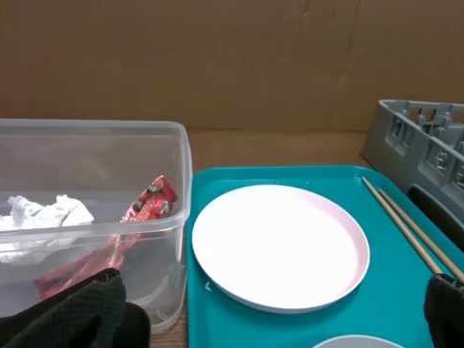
If the red wrapper were knocked straight sideways toward the closer of the photo's left and right edges, which edge would it head for, right or left?

left

In this photo, which way should my eyes move to go from the white tissue to the red wrapper, left or right?

right

Scanning the photo from its right edge to its left, does the centre come before or after the white tissue?

before

